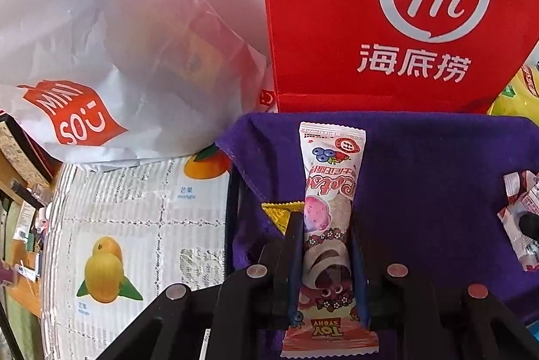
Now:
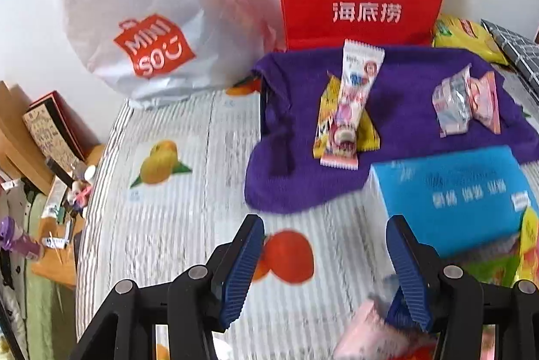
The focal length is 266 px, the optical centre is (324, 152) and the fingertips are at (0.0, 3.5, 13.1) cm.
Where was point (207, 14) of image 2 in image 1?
[125, 71]
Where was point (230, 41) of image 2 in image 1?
[179, 101]
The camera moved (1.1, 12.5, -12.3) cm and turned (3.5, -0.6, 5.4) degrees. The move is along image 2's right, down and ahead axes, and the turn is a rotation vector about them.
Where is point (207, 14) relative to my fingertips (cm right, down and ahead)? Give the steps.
Match in image 1: (125, 71)
Lens distortion: too large to triangulate
Depth ≈ 24.7 cm
Right of the camera ≈ -13.2 cm
Down from the camera ≈ -15.5 cm
From the fingertips = (right, down, depth) - fingertips = (-13.2, -15.5, 24.7) - (0.0, 3.5, 13.1) = (-13.2, -19.0, 11.6) cm
Between the fingers? no
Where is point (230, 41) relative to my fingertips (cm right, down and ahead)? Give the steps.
Match in image 1: (179, 101)
Lens distortion: too large to triangulate
Depth ≈ 29.7 cm
Right of the camera ≈ -11.8 cm
Down from the camera ≈ -13.9 cm
From the fingertips = (right, down, depth) - fingertips = (-11.8, -13.9, 29.7) - (0.0, 3.5, 13.1) = (-11.8, -17.4, 16.6) cm
Between the fingers? no
